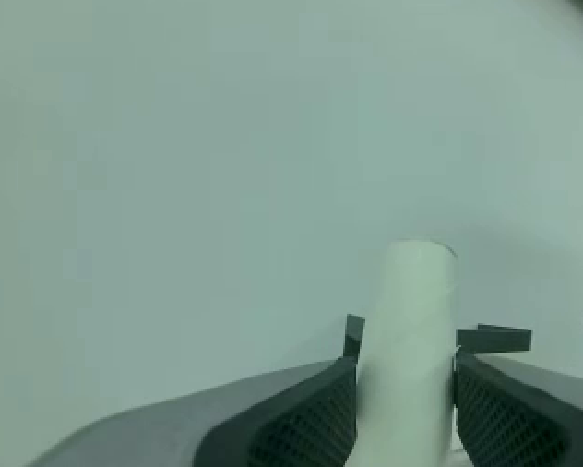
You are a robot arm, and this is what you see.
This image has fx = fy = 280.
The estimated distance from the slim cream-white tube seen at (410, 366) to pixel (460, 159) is 33.9 centimeters.
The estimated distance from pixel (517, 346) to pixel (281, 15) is 51.5 centimeters.
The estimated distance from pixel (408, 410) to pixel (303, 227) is 21.8 centimeters.
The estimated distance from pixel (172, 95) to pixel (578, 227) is 67.9 centimeters.
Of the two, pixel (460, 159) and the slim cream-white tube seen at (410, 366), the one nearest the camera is the slim cream-white tube seen at (410, 366).
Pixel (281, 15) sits 35.5 centimeters from the camera.
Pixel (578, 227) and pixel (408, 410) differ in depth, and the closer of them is pixel (408, 410).
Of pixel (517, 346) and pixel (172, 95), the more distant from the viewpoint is pixel (172, 95).
